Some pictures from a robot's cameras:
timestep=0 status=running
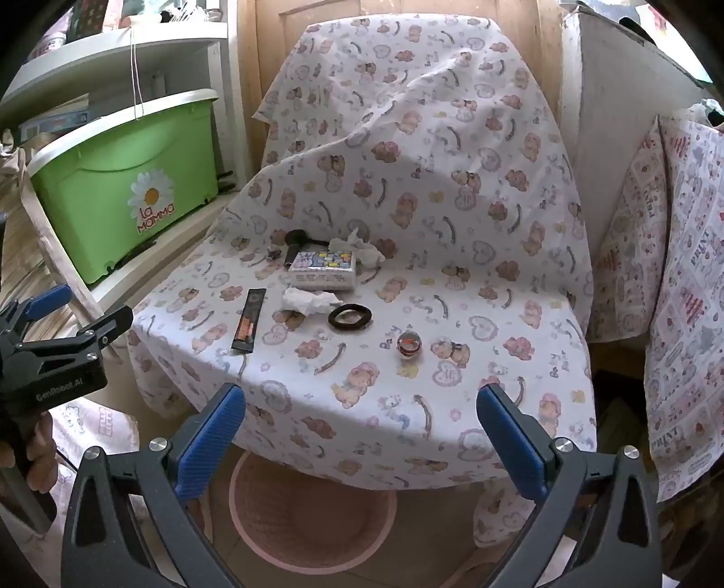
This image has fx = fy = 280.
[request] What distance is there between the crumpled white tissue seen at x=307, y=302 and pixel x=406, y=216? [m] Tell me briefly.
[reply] 0.163 m
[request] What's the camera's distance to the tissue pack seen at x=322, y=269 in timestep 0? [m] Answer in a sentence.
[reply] That's 0.301 m.
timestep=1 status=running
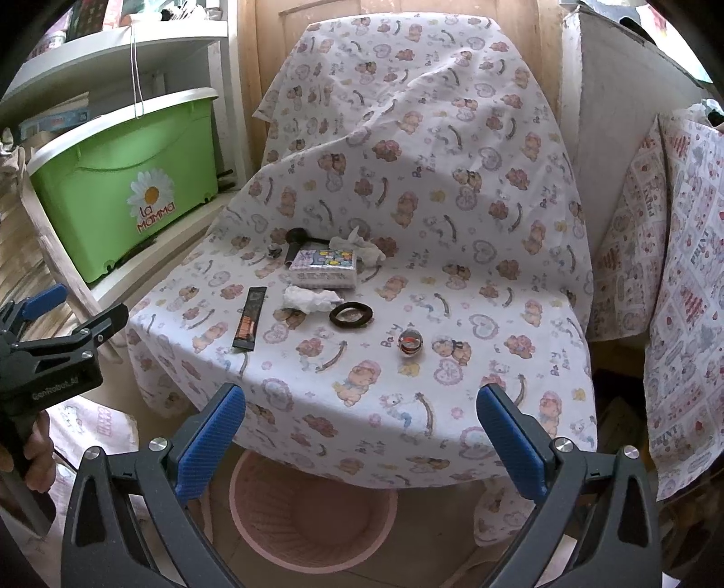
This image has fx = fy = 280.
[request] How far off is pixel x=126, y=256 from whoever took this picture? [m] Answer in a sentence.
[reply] It's roughly 0.380 m from the lens.
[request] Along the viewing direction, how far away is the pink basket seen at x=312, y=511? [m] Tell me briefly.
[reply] Estimated at 0.448 m.
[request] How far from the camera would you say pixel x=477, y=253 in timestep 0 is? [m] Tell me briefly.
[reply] Roughly 0.329 m from the viewpoint.
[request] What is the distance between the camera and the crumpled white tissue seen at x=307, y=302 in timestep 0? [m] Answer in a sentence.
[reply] It's about 0.282 m away.
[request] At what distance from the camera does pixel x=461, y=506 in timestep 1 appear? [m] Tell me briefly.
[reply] Somewhere near 0.441 m.
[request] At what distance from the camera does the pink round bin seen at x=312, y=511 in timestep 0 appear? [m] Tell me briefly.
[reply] Close to 0.447 m.
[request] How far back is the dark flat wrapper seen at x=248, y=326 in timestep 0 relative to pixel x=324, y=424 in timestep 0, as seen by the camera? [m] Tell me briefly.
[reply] About 0.057 m.
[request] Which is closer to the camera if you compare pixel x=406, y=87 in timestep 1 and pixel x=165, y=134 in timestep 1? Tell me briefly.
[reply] Pixel x=406, y=87 in timestep 1, I think.
